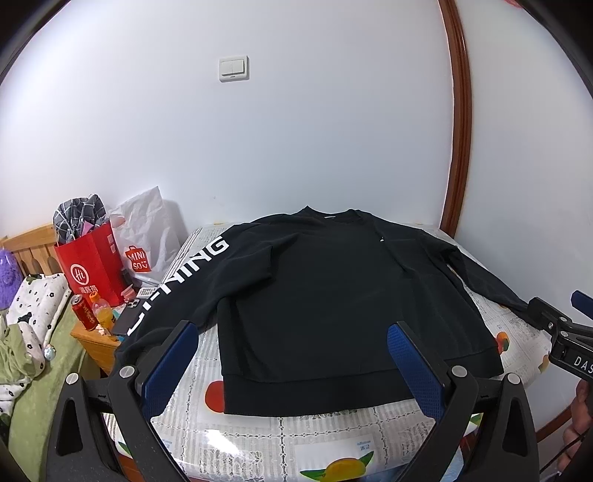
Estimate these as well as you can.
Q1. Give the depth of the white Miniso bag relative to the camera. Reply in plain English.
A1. Maybe 623 millimetres.

